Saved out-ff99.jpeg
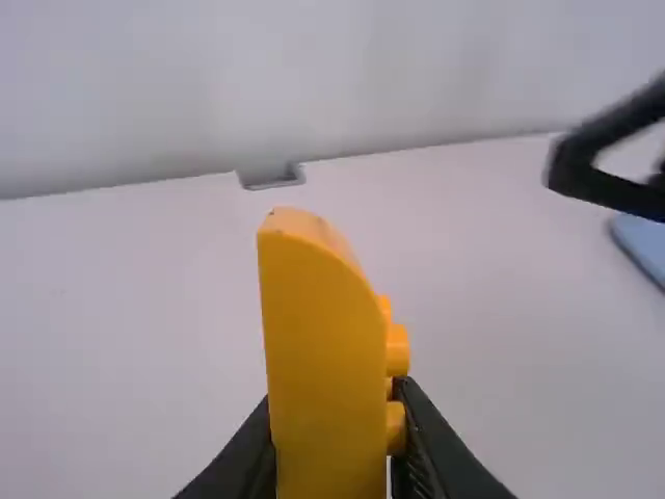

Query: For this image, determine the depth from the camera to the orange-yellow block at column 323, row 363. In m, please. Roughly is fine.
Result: 0.07
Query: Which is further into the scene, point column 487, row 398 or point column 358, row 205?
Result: point column 358, row 205
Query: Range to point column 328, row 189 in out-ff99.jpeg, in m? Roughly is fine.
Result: 0.43
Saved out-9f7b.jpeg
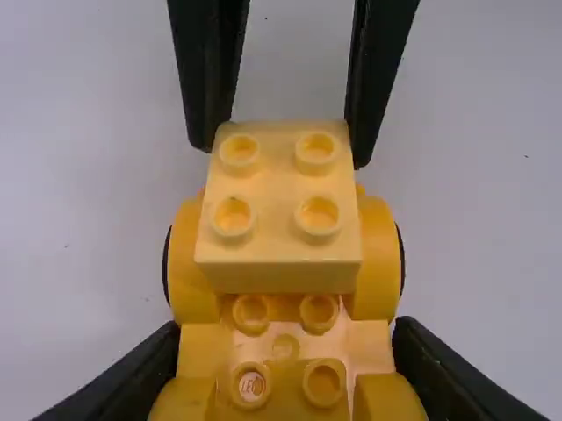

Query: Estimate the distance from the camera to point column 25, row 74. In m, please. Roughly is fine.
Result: 0.16
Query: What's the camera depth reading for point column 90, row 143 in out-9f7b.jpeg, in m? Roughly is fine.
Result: 0.14
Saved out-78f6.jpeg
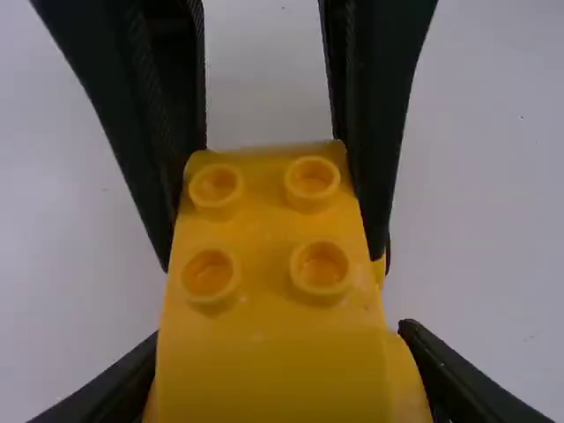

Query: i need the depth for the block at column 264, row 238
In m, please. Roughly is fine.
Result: 0.06
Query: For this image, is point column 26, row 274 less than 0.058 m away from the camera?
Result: no
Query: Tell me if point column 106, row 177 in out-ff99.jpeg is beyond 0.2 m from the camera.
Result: yes
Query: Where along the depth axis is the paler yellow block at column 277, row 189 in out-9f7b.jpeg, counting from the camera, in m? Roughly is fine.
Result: 0.08
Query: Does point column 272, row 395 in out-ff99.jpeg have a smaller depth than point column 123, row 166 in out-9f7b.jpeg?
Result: yes
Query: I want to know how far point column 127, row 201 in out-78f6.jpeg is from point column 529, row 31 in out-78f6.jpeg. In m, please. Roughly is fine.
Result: 0.24
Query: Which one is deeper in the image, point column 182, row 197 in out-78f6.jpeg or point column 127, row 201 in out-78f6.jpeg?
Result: point column 127, row 201 in out-78f6.jpeg
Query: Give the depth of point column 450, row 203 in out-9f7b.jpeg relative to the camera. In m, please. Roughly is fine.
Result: 0.13
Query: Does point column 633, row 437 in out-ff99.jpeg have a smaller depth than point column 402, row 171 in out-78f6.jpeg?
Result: no
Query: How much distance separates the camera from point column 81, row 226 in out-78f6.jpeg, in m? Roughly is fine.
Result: 0.13
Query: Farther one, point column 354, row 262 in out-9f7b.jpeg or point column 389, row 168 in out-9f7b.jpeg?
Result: point column 389, row 168 in out-9f7b.jpeg
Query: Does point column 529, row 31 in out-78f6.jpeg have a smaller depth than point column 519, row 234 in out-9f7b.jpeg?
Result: no
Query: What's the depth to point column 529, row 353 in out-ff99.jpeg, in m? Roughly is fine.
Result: 0.35
